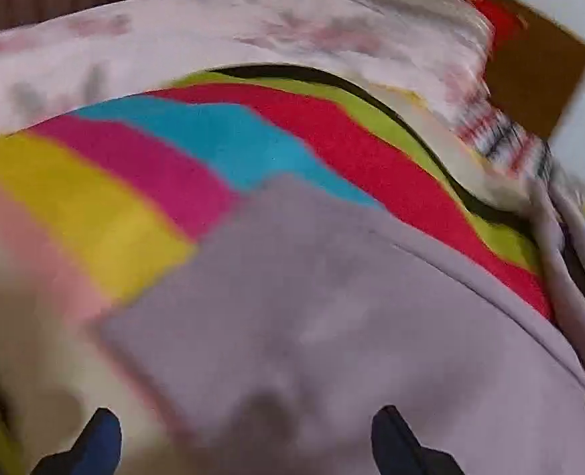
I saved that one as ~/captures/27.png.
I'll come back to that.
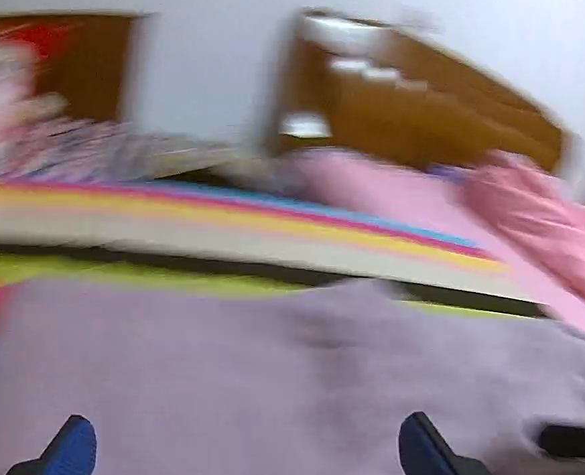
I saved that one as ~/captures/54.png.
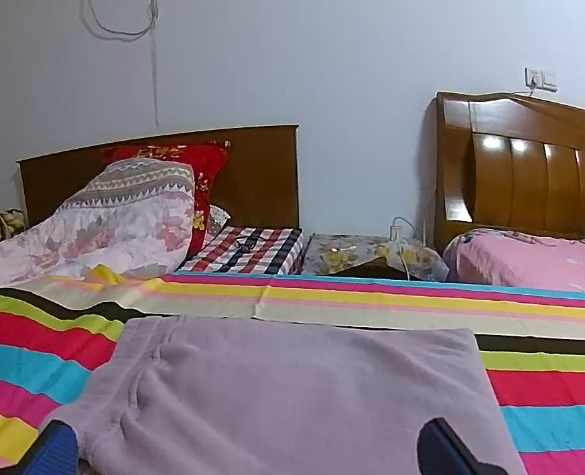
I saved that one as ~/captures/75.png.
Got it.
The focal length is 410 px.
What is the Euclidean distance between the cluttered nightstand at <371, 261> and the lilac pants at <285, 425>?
122 cm
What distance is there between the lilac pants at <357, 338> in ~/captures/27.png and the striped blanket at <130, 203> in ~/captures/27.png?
12 cm
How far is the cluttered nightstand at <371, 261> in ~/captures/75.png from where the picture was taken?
143 cm
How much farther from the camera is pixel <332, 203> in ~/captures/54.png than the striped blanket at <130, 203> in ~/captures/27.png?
104 cm
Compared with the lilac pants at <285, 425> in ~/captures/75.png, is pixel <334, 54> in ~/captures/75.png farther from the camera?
yes
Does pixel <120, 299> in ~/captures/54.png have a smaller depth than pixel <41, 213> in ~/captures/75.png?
yes
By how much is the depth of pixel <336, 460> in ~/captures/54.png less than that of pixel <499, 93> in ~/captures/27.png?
119 cm
